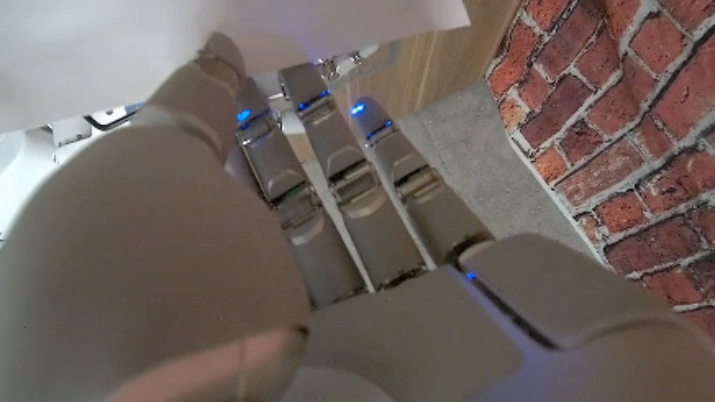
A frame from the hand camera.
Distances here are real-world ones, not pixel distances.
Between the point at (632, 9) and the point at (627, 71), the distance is 101 mm.
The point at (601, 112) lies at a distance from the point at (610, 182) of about 117 mm.
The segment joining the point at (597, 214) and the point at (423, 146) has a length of 348 mm.
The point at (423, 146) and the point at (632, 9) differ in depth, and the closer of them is the point at (632, 9).
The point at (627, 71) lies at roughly 563 mm from the camera.
